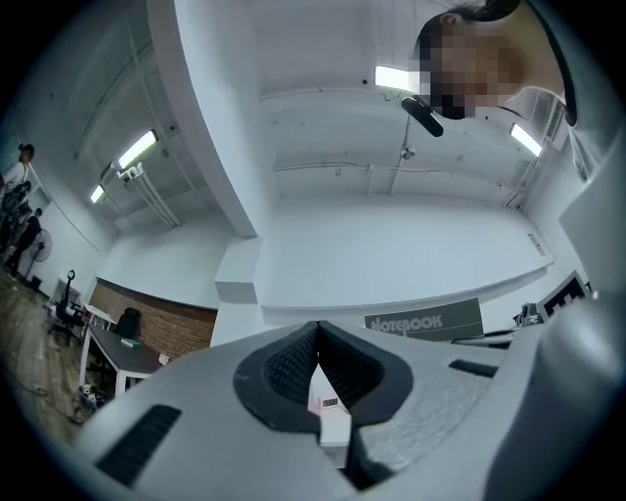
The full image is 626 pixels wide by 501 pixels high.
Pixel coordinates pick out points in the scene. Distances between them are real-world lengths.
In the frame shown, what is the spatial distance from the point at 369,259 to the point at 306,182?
1392 millimetres

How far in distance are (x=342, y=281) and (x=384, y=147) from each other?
1.92 meters

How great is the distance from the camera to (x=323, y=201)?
80.33 inches

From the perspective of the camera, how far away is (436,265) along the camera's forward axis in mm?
1264

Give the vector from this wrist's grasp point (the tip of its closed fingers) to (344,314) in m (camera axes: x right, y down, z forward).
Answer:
(0.264, 0.531, 1.136)

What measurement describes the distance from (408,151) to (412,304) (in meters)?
1.70

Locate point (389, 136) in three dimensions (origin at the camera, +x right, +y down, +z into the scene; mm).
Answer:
(1025, -1543, 1592)

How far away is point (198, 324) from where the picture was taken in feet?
4.20

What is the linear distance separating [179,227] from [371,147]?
3483 mm

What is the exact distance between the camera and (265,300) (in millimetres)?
1239

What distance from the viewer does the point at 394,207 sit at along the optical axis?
6.024ft

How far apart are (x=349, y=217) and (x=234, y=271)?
141.9 cm

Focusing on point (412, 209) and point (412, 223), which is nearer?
point (412, 223)

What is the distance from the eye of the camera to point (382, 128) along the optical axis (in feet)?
5.03

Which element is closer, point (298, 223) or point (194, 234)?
point (298, 223)

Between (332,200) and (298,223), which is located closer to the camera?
(298,223)

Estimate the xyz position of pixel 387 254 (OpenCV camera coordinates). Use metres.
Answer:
(0.743, 0.055, 1.405)

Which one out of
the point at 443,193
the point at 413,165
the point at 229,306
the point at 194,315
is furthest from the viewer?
the point at 443,193

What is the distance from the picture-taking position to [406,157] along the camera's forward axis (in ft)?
4.58

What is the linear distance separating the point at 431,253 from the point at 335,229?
3.668 feet

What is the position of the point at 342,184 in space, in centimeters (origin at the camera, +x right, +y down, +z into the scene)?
(40.8, -93.9, 200.4)

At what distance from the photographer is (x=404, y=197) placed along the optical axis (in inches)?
77.81

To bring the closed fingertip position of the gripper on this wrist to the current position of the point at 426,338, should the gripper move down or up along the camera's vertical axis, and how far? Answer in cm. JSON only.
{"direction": "down", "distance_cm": 8.5}

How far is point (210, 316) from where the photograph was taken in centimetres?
133.7

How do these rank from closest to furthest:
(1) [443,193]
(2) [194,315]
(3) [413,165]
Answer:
(2) [194,315], (3) [413,165], (1) [443,193]

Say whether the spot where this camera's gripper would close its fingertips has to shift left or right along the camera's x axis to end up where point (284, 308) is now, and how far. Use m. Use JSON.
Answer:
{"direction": "left", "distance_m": 0.280}

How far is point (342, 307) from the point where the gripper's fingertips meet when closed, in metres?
1.21
